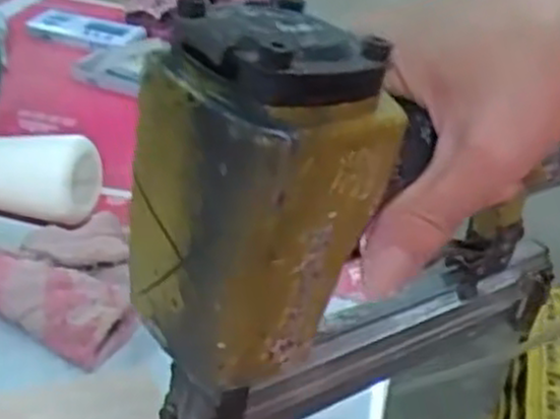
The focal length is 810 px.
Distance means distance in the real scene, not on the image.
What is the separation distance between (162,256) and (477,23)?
0.407 feet

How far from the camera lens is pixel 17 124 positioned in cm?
74.3

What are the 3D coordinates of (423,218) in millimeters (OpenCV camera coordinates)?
(46, 3, 260)

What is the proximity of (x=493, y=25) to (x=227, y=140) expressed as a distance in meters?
0.110

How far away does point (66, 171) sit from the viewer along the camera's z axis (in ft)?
1.869

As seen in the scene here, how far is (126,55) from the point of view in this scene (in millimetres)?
870

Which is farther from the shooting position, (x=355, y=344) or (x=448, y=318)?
(x=448, y=318)

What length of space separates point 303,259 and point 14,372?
29.5cm

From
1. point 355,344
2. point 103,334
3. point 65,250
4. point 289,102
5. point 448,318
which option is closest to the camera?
point 289,102

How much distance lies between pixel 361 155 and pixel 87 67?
664 millimetres

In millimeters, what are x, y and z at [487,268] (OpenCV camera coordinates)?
(90, 25, 353)

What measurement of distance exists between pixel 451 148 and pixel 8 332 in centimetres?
32.0

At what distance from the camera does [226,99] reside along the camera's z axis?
200 mm

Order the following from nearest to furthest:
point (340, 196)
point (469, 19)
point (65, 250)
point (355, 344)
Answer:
point (340, 196), point (469, 19), point (355, 344), point (65, 250)

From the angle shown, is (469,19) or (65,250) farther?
(65,250)

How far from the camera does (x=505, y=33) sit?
0.254 meters

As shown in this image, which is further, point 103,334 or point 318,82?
point 103,334

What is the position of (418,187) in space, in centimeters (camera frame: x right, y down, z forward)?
(4.4, -0.7, 26.0)

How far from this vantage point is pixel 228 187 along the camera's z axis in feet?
0.662

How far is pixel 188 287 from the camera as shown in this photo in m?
0.226

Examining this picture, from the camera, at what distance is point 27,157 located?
1.922 feet

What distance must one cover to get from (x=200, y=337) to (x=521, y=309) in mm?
209

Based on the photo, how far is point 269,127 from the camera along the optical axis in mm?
193
